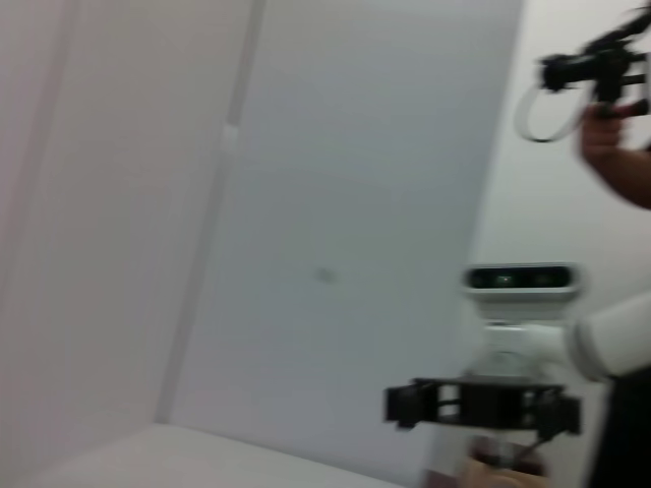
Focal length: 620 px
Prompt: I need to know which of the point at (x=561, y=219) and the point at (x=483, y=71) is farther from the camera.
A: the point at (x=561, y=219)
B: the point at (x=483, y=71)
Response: A

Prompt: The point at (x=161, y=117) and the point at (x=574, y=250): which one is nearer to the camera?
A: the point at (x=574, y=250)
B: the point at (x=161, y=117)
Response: B

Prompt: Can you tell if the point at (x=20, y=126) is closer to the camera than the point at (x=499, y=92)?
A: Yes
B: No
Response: A

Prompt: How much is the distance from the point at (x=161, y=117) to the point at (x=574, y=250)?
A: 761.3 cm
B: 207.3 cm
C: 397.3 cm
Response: B

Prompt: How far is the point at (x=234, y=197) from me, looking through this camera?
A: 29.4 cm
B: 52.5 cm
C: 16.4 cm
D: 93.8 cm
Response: D

